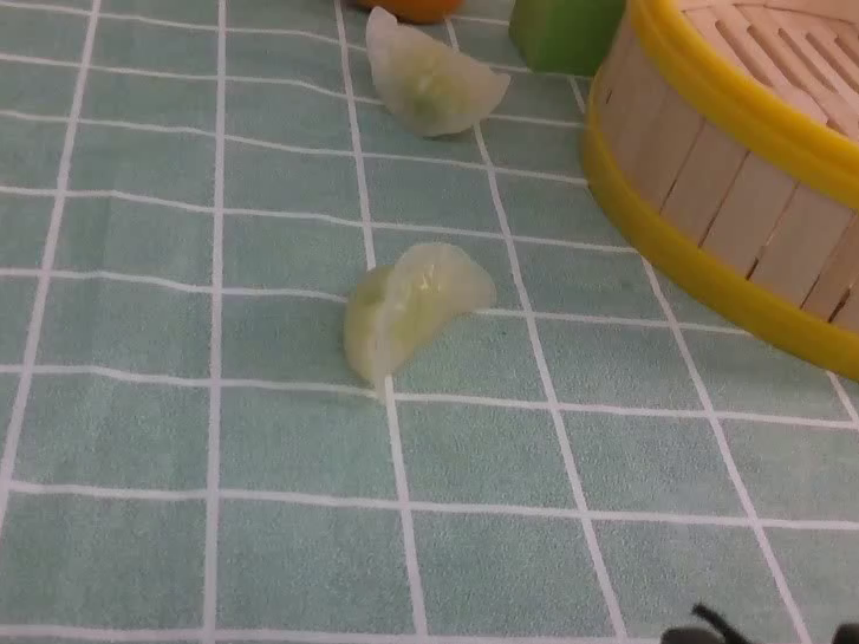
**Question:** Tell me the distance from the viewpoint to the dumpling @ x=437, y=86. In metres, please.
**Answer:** 0.394 m.

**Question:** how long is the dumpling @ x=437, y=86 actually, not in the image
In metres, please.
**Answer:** 0.052 m.

